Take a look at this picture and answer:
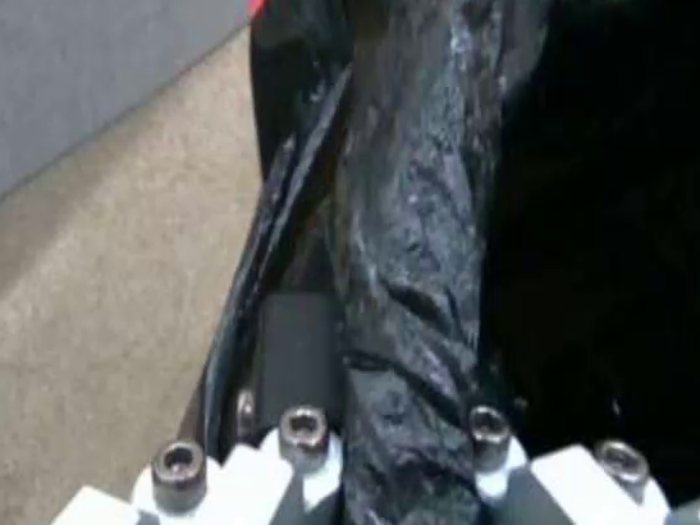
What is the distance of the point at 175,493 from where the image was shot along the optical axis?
83mm

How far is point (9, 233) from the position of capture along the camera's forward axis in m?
0.517

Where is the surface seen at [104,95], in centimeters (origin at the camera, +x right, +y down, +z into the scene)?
(-22.8, -11.6, 56.2)

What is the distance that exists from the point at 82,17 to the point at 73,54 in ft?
0.085

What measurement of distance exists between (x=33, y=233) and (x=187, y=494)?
50.9cm

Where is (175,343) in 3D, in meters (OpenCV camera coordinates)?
(-0.146, 0.051, 0.512)

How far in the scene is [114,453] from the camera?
45.8 centimetres

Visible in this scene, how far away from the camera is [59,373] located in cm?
47.5

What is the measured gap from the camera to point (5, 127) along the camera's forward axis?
0.484 meters

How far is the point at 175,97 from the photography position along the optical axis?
2.090ft

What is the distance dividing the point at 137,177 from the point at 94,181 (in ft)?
0.130

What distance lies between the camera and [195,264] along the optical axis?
0.551 m

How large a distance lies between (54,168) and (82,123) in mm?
41

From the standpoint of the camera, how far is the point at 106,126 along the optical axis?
59.3 cm

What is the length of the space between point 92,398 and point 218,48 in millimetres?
336

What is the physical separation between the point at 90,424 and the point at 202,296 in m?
0.126

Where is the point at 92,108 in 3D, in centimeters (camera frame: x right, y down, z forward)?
(-23.8, -10.7, 56.0)

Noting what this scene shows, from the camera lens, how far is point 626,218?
223mm
